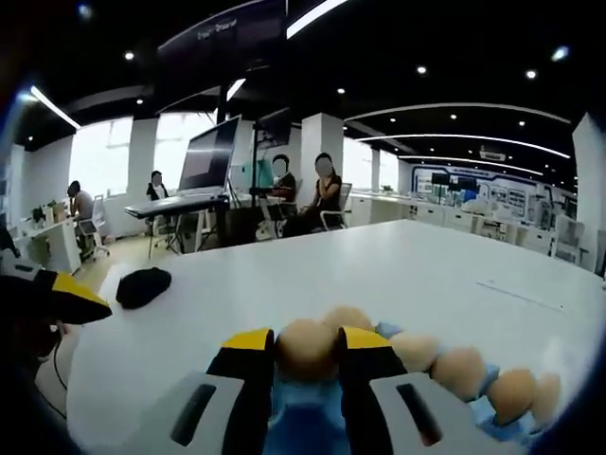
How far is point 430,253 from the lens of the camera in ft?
1.461

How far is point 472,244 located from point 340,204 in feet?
5.800

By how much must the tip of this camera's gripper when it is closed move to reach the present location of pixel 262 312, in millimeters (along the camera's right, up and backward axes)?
(-64, -37, -98)

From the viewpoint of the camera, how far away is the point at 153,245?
276.3 cm

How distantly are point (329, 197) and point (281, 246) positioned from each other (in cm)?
177.3

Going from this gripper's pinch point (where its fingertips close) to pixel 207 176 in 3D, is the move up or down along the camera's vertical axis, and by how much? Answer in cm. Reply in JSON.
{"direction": "up", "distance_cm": 24.1}

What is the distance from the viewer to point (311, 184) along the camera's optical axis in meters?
4.646

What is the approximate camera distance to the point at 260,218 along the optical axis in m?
2.171

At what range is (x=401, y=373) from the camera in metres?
0.054

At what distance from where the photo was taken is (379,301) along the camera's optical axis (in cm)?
25.2

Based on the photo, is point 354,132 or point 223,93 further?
point 354,132

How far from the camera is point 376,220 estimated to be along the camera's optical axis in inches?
126.05

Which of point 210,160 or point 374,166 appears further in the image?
point 374,166

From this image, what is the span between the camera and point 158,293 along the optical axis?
22.5 cm

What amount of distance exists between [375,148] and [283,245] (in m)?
6.284

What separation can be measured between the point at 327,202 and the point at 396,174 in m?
4.792

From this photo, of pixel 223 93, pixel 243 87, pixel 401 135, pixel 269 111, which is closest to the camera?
pixel 223 93

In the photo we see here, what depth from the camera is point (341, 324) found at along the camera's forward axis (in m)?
0.136

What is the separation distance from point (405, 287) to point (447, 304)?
0.254 feet

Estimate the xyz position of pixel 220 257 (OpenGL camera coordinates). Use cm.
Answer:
(-18.2, -4.6, -39.6)

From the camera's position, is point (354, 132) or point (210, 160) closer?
point (210, 160)

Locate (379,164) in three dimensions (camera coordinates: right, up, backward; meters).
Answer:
(2.263, 2.207, -5.664)

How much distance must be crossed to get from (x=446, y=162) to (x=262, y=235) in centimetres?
660.9

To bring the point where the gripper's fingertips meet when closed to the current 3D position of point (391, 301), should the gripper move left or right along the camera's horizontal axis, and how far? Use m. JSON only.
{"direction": "right", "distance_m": 0.106}

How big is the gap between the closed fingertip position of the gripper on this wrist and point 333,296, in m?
0.147

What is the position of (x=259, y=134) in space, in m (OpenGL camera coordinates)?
(-0.438, 0.958, -1.688)

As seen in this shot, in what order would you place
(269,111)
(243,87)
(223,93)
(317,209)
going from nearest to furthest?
1. (223,93)
2. (317,209)
3. (243,87)
4. (269,111)
